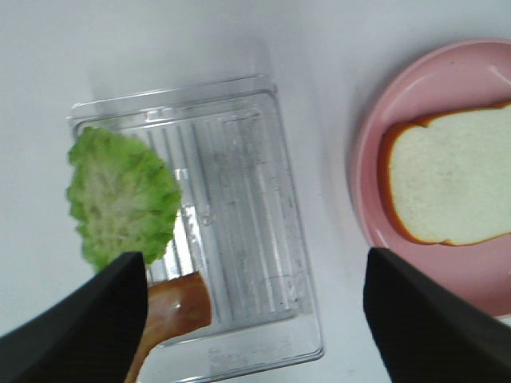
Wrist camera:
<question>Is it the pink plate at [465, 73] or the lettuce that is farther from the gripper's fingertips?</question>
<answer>pink plate</answer>
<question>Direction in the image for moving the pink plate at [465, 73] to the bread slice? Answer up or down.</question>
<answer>down</answer>
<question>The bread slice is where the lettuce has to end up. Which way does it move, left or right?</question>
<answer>right</answer>
